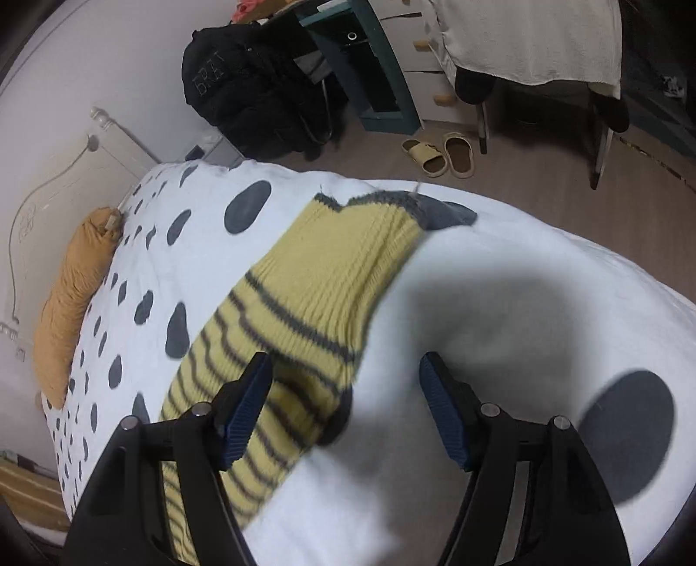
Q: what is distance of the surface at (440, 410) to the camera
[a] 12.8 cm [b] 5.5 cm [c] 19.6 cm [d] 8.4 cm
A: [d]
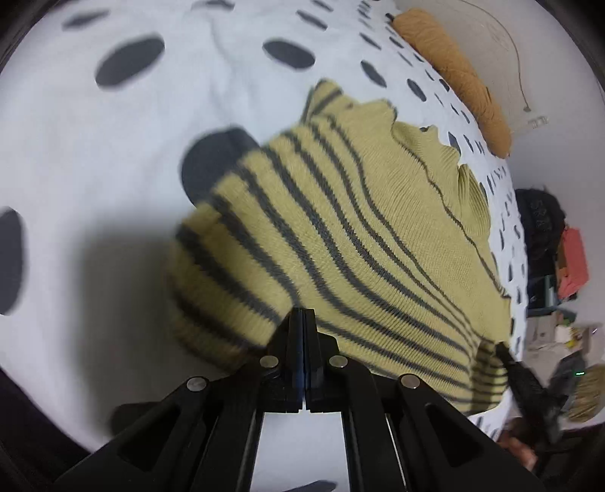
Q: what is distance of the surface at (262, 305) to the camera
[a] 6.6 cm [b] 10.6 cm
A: [b]
